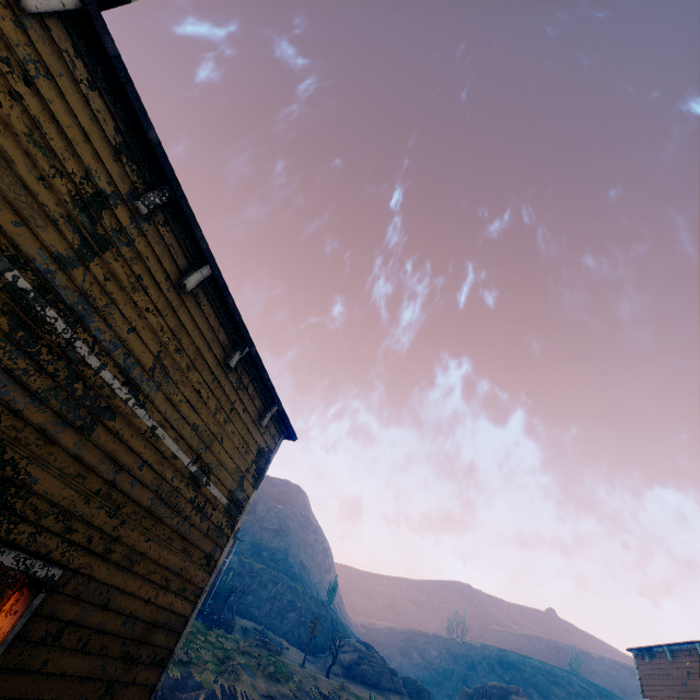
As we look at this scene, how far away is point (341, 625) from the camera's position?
50062 millimetres

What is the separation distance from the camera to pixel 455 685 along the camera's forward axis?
2275 inches

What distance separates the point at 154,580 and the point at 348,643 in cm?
4898

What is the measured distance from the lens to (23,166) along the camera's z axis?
3.15m

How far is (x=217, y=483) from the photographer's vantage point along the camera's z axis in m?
6.20

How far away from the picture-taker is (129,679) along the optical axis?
484 cm

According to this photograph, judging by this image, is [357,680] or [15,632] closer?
[15,632]

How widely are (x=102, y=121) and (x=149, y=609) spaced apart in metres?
6.34

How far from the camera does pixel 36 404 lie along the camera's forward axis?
11.3ft

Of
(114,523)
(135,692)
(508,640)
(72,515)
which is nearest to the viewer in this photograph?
(72,515)

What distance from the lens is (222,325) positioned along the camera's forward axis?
5902 millimetres

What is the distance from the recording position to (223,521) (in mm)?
6508

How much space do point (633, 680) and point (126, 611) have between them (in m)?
107

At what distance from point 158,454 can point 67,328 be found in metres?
2.14

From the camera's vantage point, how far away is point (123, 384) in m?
4.29

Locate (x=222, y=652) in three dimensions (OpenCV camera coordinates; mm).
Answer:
(-8237, 19549, 22625)

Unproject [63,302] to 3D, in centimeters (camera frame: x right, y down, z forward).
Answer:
(-292, -49, 358)

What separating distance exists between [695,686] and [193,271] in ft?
87.3

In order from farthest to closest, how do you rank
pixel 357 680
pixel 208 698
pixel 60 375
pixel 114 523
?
1. pixel 357 680
2. pixel 208 698
3. pixel 114 523
4. pixel 60 375

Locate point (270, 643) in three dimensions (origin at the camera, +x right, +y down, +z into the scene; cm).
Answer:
(-729, 2701, 3219)

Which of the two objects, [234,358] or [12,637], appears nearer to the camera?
[12,637]

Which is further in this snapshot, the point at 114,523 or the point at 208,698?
the point at 208,698

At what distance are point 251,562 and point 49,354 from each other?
59.4 metres
